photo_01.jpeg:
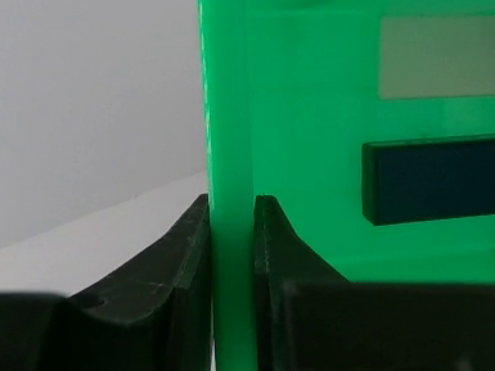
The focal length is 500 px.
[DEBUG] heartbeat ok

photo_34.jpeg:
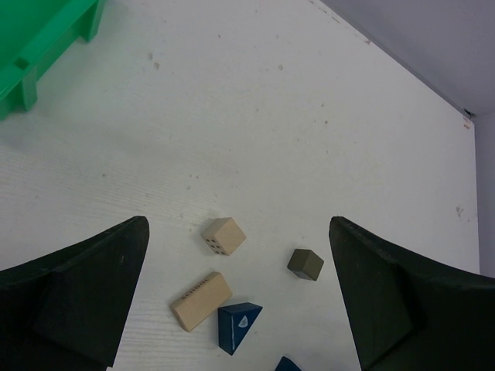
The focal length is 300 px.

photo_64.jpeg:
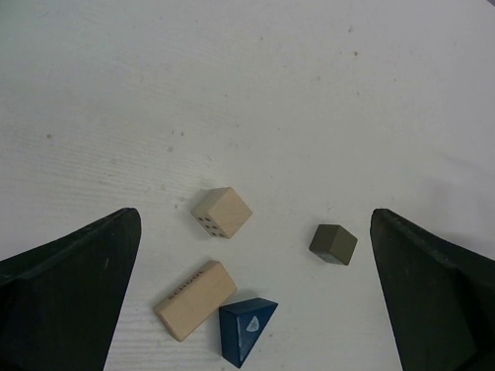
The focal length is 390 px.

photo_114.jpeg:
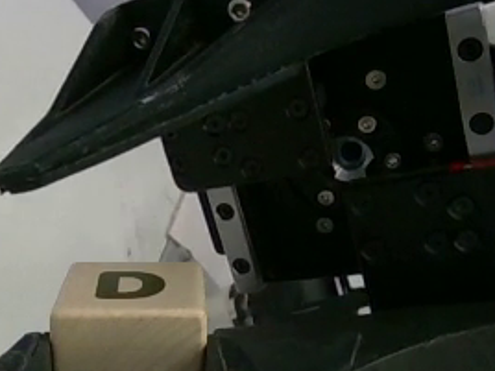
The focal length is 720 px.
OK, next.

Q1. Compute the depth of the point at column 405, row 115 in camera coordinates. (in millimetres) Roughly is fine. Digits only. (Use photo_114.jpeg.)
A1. 206

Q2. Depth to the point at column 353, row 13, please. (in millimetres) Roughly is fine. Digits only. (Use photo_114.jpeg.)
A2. 171

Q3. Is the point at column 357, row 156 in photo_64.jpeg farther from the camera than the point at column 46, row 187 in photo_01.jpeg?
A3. No

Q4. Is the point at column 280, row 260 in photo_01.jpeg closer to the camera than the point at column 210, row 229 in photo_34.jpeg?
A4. Yes

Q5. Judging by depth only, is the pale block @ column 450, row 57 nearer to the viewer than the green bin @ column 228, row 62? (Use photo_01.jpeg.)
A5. No

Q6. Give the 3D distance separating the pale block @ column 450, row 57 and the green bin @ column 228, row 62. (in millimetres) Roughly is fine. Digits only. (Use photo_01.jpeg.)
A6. 110

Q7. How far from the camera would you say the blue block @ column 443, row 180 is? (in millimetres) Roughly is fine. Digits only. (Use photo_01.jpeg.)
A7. 193

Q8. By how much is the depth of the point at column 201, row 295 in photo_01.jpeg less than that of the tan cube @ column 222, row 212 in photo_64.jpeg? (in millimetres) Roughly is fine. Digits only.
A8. 196

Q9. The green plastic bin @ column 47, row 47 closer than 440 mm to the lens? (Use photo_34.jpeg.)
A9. Yes

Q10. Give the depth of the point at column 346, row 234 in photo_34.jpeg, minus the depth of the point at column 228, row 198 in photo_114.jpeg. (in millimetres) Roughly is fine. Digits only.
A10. -113

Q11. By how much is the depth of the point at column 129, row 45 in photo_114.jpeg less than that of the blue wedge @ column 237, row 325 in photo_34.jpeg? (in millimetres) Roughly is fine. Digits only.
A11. 103

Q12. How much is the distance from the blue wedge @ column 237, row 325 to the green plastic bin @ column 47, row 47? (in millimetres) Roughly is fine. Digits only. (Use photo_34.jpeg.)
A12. 288

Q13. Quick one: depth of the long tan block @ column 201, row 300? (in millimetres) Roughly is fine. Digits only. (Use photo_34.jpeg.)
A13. 305

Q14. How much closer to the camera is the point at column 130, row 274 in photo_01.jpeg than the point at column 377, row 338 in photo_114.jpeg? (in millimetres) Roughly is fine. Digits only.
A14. 116

